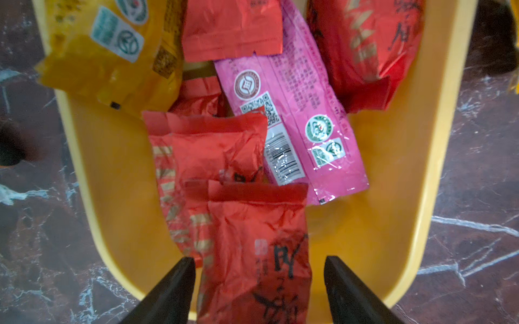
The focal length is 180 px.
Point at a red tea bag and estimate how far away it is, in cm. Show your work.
Position in the image: (229, 28)
Edges: (183, 31), (282, 31)
Span in the image = 282 − 183 = 99 px
Actual span ≈ 5.1 cm
Distance = focal length × actual span / span in the image = 180 × 5.1 / 99 = 9.3 cm
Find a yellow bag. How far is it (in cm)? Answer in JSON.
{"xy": [116, 58], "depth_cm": 7.6}
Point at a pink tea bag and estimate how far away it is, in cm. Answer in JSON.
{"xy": [312, 154], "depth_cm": 10.1}
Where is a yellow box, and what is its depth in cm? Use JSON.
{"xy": [370, 227], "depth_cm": 10.7}
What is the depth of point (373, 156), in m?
0.104
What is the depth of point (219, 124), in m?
0.085
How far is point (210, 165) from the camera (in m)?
0.085
